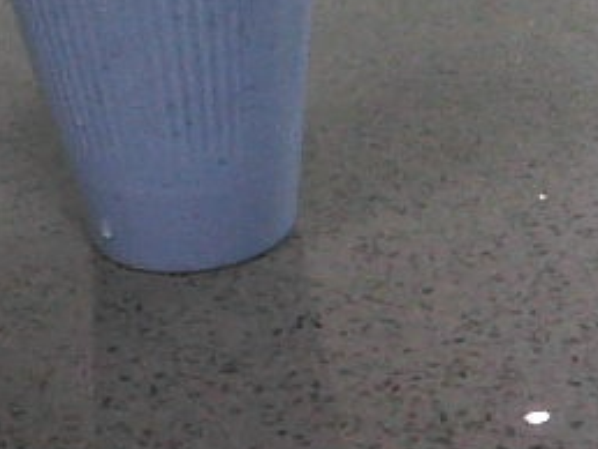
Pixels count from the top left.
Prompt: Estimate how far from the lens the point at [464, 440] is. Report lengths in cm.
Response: Around 22.5 cm.

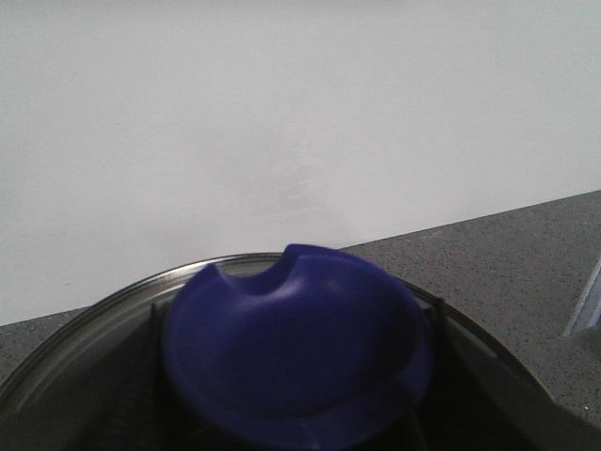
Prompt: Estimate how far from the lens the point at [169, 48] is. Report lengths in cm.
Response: Around 31.0 cm.

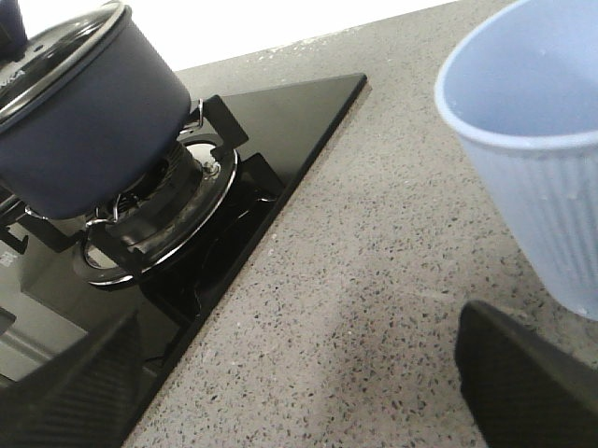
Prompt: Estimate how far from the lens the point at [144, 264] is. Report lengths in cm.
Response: Around 34.3 cm.

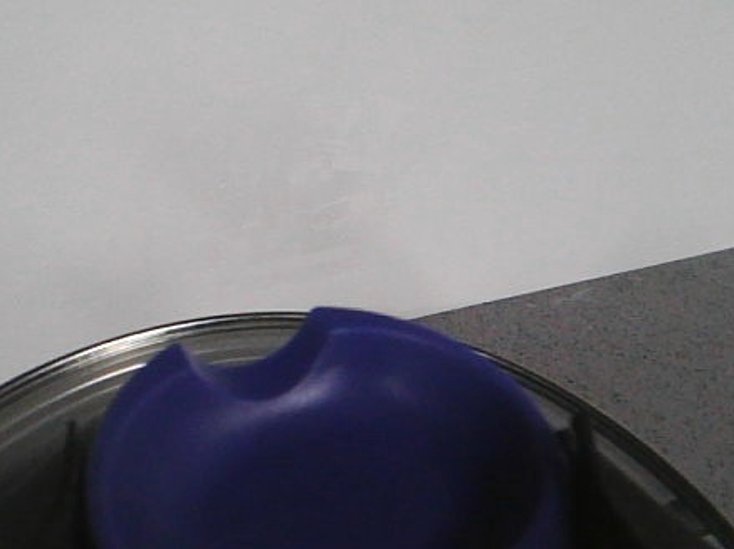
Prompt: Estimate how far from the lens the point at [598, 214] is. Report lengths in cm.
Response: Around 47.5 cm.

